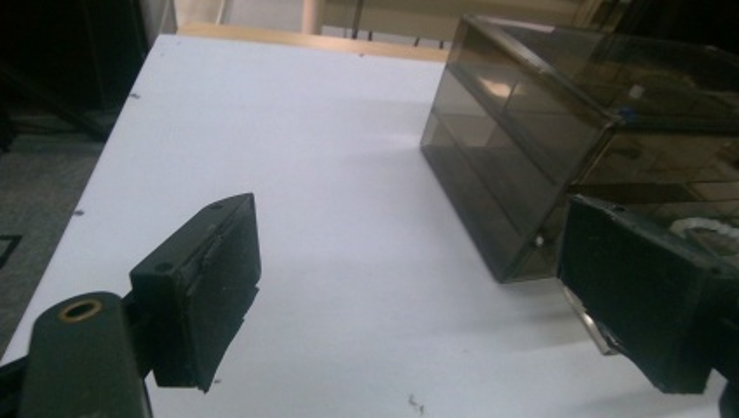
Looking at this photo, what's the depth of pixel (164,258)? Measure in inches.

Approx. 2.6 in.

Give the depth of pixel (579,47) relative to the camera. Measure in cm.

Approx. 23.3 cm.

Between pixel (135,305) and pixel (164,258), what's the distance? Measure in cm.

Approx. 0.9 cm.

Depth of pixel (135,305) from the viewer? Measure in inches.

Approx. 2.6 in.

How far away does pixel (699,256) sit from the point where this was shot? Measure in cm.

Approx. 6.7 cm.

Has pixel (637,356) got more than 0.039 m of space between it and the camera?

Yep.

